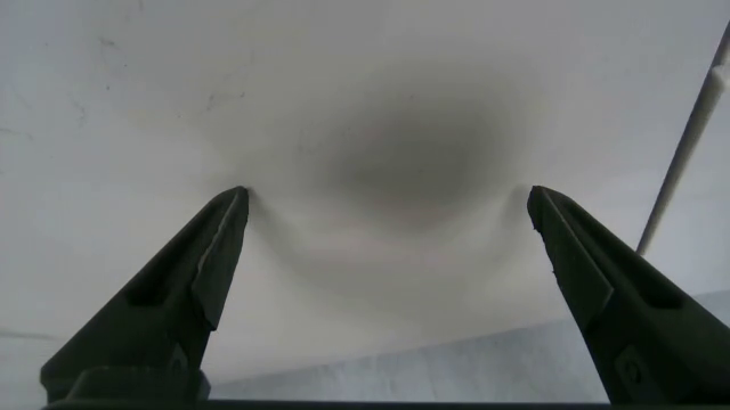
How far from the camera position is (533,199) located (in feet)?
0.53
